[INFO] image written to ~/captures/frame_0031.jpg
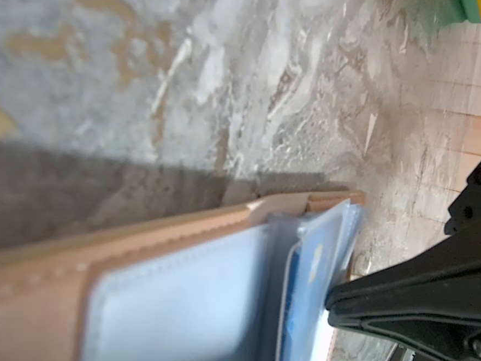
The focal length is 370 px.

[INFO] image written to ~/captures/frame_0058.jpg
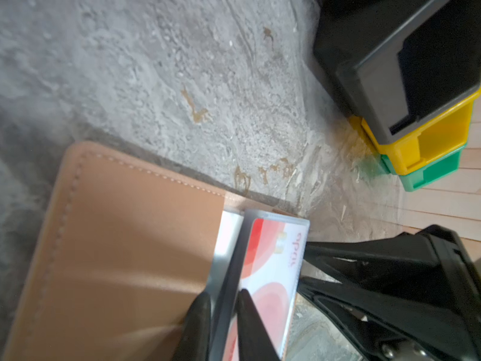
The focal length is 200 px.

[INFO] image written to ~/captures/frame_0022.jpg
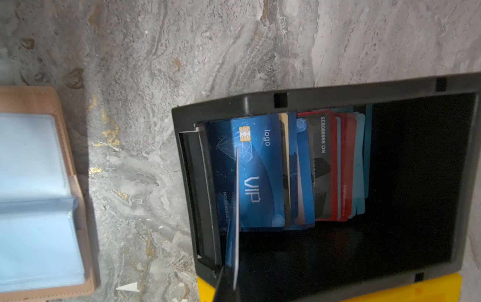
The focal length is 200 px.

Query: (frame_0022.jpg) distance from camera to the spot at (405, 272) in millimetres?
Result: about 133 millimeters
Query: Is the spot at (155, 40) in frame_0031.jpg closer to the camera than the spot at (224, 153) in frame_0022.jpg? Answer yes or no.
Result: yes
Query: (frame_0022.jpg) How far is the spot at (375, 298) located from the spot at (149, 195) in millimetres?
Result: about 175 millimeters
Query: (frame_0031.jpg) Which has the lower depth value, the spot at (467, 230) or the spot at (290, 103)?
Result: the spot at (290, 103)
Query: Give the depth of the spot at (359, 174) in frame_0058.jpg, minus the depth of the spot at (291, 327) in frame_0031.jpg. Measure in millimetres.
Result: 150 millimeters
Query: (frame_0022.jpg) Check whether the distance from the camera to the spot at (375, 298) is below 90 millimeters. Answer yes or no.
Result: no
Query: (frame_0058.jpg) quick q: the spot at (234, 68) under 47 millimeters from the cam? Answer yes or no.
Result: no
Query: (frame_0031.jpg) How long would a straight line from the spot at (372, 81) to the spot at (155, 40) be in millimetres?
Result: about 115 millimeters
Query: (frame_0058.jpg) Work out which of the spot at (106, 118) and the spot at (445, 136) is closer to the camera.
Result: the spot at (106, 118)
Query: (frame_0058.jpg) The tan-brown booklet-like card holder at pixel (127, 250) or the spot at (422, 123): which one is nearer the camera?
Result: the tan-brown booklet-like card holder at pixel (127, 250)
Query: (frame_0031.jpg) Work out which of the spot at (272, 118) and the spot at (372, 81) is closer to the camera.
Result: the spot at (272, 118)
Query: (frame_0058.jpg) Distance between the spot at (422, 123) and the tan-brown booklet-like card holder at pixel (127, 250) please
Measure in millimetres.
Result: about 235 millimeters
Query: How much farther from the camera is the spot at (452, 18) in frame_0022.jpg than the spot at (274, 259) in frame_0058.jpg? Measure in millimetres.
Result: 88 millimeters
